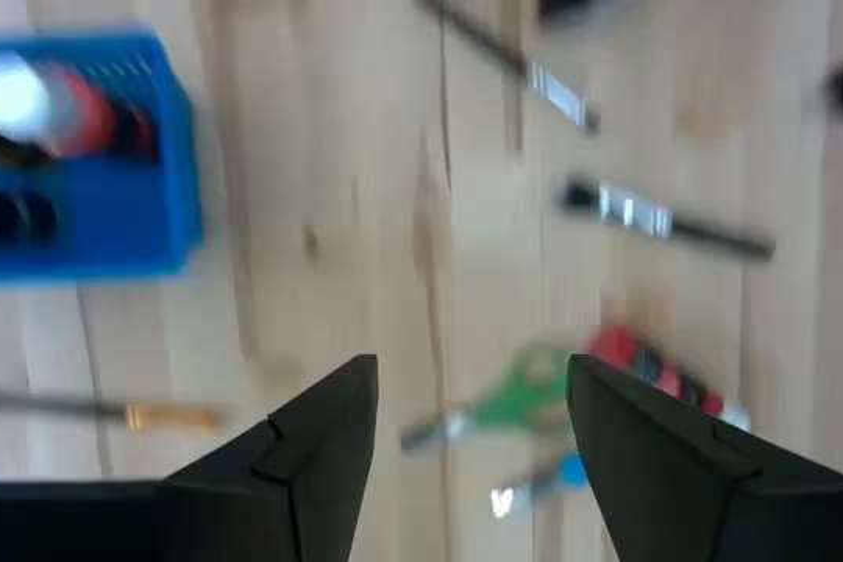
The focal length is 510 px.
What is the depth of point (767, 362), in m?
0.31
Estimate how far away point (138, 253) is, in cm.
28.6
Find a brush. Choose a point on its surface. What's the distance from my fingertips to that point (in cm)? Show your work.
Where the fingertips would meet: at (477, 374), depth ≈ 11.0 cm
Brush: at (590, 197), depth ≈ 29.0 cm
Forward = object depth - fingertip depth = 29.0 - 11.0 = 18.0 cm
Right of the fingertips ≈ 8.2 cm
Down from the fingertips ≈ -7.0 cm
Distance = √(forward² + right² + down²) = √(18.0² + 8.2² + (-7.0)²) = 21.0 cm
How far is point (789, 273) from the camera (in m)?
0.30
